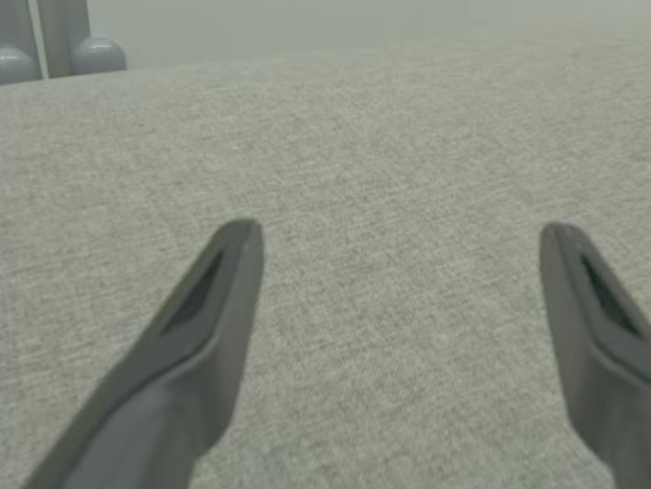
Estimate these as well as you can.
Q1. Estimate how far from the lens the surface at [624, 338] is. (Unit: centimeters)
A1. around 7.8 cm

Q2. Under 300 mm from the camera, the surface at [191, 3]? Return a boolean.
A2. false

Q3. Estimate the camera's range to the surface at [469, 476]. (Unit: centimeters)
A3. around 13.9 cm

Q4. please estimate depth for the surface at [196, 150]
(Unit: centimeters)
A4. around 23.0 cm

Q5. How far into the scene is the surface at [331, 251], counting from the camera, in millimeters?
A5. around 191 mm

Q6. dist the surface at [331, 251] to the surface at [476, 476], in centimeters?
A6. around 7.4 cm

